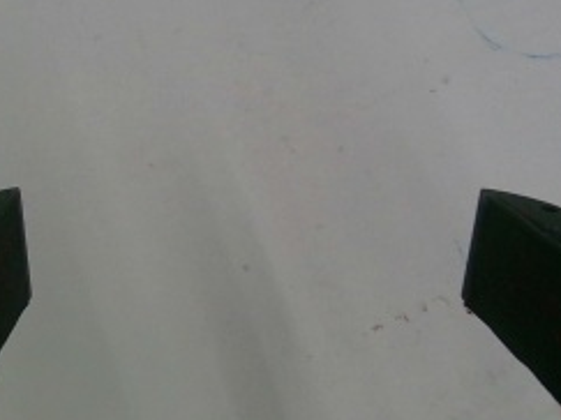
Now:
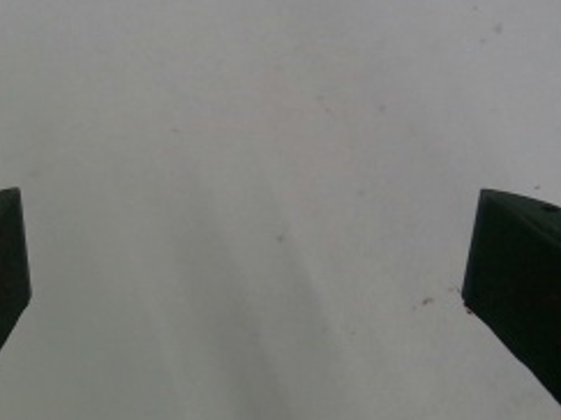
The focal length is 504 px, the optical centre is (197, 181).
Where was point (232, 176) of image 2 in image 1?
[203, 209]
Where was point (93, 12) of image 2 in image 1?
[78, 52]
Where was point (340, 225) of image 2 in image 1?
[300, 256]
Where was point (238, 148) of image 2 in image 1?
[210, 183]
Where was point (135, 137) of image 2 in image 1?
[114, 170]
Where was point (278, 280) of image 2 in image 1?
[242, 306]
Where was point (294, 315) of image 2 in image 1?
[256, 338]
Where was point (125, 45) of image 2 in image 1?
[108, 84]
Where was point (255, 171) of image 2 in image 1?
[224, 205]
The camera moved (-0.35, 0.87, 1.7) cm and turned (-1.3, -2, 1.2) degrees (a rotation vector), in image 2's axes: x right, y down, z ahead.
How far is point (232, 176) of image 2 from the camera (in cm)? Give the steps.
In image 1: (203, 209)
Lens distortion: small
With the camera's turn undone = (203, 209) rotated by (1.3, 2, -1.2) degrees = (221, 197)
Disparity in y = 197 - 176 = 21 px
Pixels from centre = 197 - 181 = 16 px
Depth = (focal length * move down - pixels from centre * move ahead) / disparity = (504 * 0.87 - 16 * 1.7) / 21 = (438.48 - 27.2) / 21 = 411.28 / 21 = 19.6 cm
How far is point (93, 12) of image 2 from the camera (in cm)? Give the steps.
In image 1: (78, 52)
Lens distortion: small
With the camera's turn undone = (78, 52) rotated by (1.3, 2, -1.2) degrees = (93, 43)
Disparity in y = 43 - 12 = 31 px
Pixels from centre = 43 - 181 = -138 px
Depth = (focal length * move down - pixels from centre * move ahead) / disparity = (504 * 0.87 - (-138) * 1.7) / 31 = (438.48 - (-234.6)) / 31 = 673.08 / 31 = 21.7 cm
